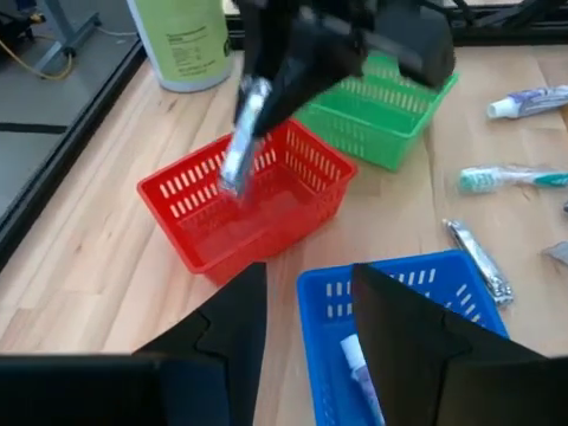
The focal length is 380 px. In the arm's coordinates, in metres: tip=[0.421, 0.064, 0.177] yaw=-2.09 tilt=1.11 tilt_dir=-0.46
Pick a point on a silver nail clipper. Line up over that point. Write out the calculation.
Silver nail clipper: pixel (243, 147)
Where the gripper would land: (323, 414)
Offset right in the picture ≈ -0.039 m
Offset up in the picture ≈ 0.143 m
Picture right, in the arm's axes = (cos(yaw), sin(yaw)) = (cos(-2.09), sin(-2.09)) = (-0.496, -0.868)
Picture up, in the arm's axes = (-sin(yaw), cos(yaw)) = (0.868, -0.496)
Move = offset right · picture right + offset up · picture up = -0.039 · (-0.496, -0.868) + 0.143 · (0.868, -0.496) = (0.143, -0.037) m
Goal = tip + move = (0.421, 0.064) + (0.143, -0.037) = (0.564, 0.027) m
Distance to move = √(0.143² + (-0.037)²) = 0.148 m
Lined up before moving (within 0.02 m)? 0.148 ≥ 0.02, so no
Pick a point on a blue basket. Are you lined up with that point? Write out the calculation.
Blue basket: pixel (440, 273)
Where the gripper would land: (323, 414)
Offset right in the picture ≈ 0.085 m
Offset up in the picture ≈ 0.087 m
Picture right, in the arm's axes = (cos(yaw), sin(yaw)) = (cos(-2.09), sin(-2.09)) = (-0.496, -0.868)
Picture up, in the arm's axes = (-sin(yaw), cos(yaw)) = (0.868, -0.496)
Move = offset right · picture right + offset up · picture up = 0.085 · (-0.496, -0.868) + 0.087 · (0.868, -0.496) = (0.033, -0.117) m
Goal = tip + move = (0.421, 0.064) + (0.033, -0.117) = (0.454, -0.053) m
Distance to move = √(0.033² + (-0.117)²) = 0.122 m
Lined up (within 0.02 m)? 0.122 ≥ 0.02, so no
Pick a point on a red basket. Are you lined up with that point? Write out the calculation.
Red basket: pixel (227, 232)
Where the gripper would land: (323, 414)
Offset right in the picture ≈ -0.074 m
Offset up in the picture ≈ 0.166 m
Picture right, in the arm's axes = (cos(yaw), sin(yaw)) = (cos(-2.09), sin(-2.09)) = (-0.496, -0.868)
Picture up, in the arm's axes = (-sin(yaw), cos(yaw)) = (0.868, -0.496)
Move = offset right · picture right + offset up · picture up = -0.074 · (-0.496, -0.868) + 0.166 · (0.868, -0.496) = (0.181, -0.018) m
Goal = tip + move = (0.421, 0.064) + (0.181, -0.018) = (0.602, 0.046) m
Distance to move = √(0.181² + (-0.018)²) = 0.182 m
Lined up (within 0.02 m)? 0.182 ≥ 0.02, so no
